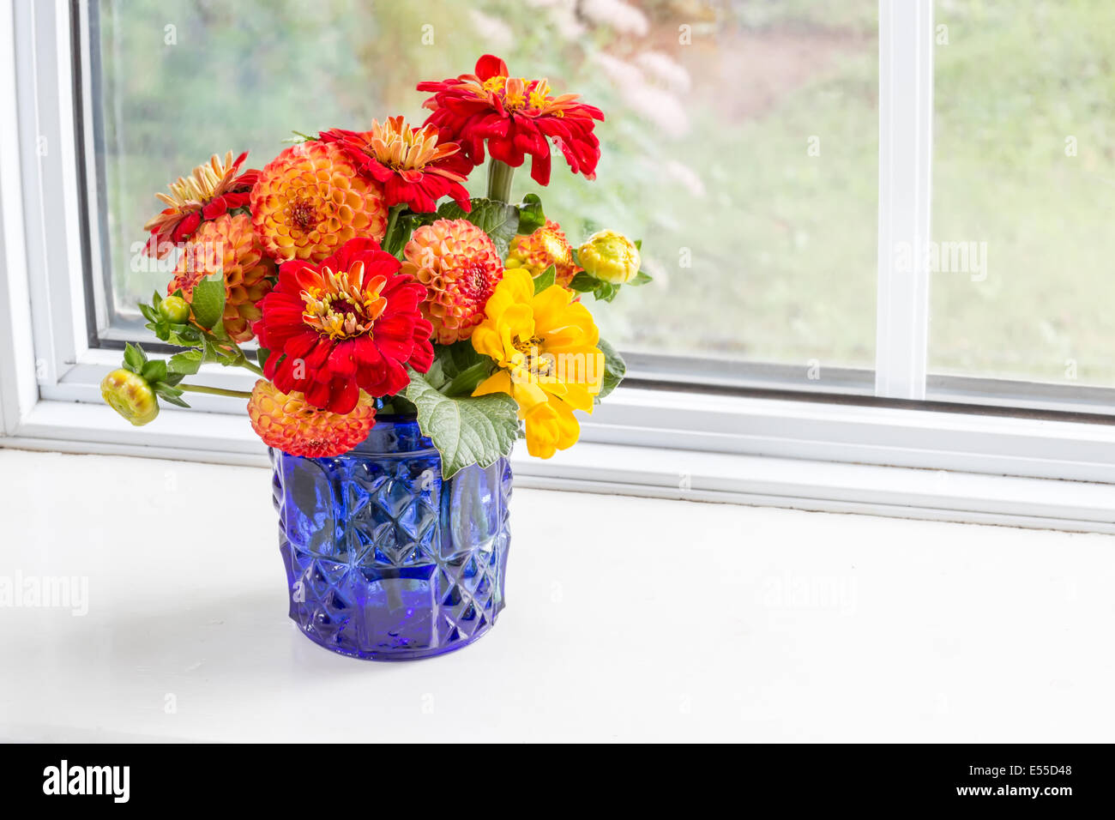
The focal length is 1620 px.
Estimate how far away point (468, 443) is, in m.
0.580
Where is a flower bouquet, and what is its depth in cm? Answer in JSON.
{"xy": [391, 345], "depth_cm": 56.6}
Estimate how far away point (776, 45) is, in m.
0.844
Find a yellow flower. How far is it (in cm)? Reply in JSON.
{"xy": [541, 357], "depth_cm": 60.0}
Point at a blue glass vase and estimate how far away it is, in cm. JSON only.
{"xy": [391, 545], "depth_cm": 63.3}
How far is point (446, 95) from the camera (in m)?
0.615
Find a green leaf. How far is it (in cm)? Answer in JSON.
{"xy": [464, 424], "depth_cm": 58.4}
